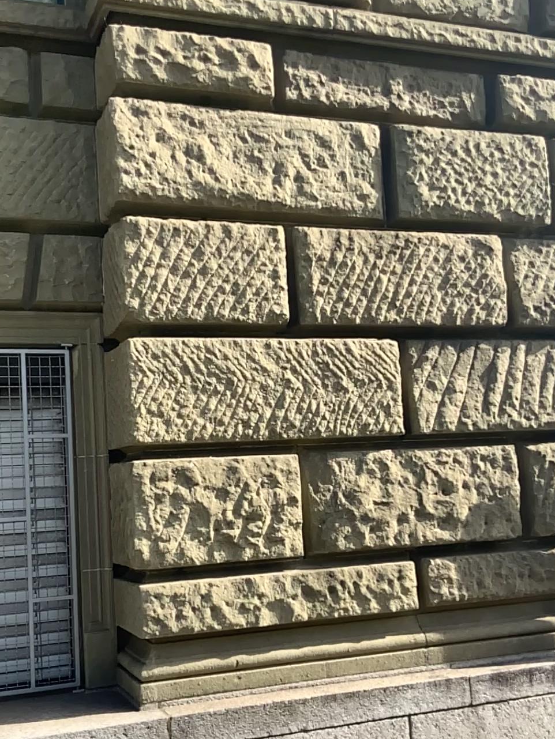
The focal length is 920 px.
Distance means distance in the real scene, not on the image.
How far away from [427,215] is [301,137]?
702mm

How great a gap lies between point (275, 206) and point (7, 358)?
1.37 m

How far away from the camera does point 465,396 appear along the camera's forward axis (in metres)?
4.34

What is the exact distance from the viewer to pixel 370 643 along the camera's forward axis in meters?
3.97

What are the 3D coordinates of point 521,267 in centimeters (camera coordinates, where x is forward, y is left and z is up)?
(457, -119, 50)

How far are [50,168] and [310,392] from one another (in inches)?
60.0

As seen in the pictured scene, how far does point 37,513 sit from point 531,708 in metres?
2.39

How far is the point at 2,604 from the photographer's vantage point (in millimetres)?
4009

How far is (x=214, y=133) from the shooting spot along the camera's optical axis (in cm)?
408

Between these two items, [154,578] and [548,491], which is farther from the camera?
[548,491]

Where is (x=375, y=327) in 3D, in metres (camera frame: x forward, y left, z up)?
(4.20, -0.44, 0.19)

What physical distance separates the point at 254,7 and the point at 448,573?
2.69 meters

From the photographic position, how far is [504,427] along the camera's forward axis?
4400 mm

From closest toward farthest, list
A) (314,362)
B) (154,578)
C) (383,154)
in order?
(154,578), (314,362), (383,154)

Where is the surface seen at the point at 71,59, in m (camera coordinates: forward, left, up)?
(4.23, 0.93, 1.40)

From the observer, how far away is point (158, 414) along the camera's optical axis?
148 inches

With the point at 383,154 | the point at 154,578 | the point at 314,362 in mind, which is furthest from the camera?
the point at 383,154

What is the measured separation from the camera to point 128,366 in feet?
12.3

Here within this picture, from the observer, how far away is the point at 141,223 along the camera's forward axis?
3842 millimetres

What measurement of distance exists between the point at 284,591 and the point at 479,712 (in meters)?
1.03

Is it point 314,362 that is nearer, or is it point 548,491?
point 314,362

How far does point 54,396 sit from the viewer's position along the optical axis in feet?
13.8
